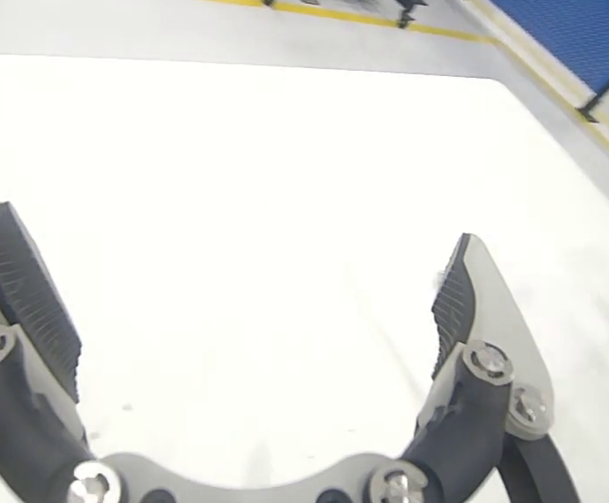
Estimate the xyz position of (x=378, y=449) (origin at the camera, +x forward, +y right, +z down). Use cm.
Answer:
(32.5, 5.4, 14.4)

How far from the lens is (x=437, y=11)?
2934mm

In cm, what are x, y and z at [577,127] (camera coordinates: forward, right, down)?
(270.5, 169.6, -76.8)

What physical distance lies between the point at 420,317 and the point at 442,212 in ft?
0.507

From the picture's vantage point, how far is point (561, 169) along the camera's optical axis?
2.281 ft

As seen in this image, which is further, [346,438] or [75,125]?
[75,125]

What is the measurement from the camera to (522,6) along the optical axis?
2.973 metres

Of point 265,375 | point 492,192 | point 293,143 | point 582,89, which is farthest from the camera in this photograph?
point 582,89

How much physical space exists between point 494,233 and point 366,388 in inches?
11.05

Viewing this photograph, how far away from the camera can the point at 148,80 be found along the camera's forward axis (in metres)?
0.417

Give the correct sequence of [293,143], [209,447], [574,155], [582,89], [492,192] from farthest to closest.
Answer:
[582,89] > [574,155] > [492,192] > [293,143] > [209,447]

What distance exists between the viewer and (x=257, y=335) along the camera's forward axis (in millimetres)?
328

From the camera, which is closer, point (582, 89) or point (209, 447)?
point (209, 447)

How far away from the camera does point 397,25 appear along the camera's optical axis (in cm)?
254.6

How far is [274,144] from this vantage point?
44.6 centimetres

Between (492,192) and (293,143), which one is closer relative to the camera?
(293,143)

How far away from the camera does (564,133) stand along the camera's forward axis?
2582 millimetres

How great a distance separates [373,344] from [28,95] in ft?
1.230

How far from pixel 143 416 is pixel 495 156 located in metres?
0.575

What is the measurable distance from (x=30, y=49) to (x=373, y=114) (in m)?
1.388

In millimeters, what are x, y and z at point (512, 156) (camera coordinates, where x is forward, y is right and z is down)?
(646, 307, -140)

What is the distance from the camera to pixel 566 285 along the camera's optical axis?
1.728 feet

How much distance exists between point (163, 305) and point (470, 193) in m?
0.411
